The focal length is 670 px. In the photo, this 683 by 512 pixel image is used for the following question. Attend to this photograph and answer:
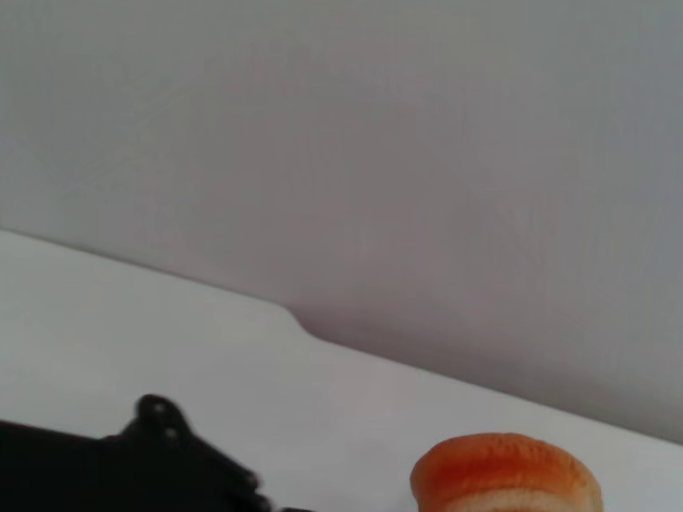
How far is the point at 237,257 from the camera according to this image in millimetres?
538

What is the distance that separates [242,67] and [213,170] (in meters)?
0.10

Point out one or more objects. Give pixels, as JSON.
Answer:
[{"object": "bread", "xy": [505, 479]}]

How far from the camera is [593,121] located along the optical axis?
12.84 inches

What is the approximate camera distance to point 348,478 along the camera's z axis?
0.41m

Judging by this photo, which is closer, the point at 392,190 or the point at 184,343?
the point at 392,190

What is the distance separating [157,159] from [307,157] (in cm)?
14.1

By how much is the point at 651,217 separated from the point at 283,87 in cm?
22.1

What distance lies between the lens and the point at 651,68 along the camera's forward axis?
0.980ft

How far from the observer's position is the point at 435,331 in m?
0.48

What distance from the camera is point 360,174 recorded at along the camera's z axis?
420 millimetres

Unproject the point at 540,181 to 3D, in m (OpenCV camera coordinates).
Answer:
(0.107, -0.040, 0.360)

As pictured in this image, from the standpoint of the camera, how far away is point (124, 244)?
0.61 metres

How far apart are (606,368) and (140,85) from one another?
363 millimetres

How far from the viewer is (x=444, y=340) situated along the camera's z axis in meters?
0.48

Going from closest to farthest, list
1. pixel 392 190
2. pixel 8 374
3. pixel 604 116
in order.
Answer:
pixel 604 116 < pixel 392 190 < pixel 8 374

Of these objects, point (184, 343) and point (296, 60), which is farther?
point (184, 343)

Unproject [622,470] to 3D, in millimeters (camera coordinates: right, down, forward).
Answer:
(165, 126, 391)
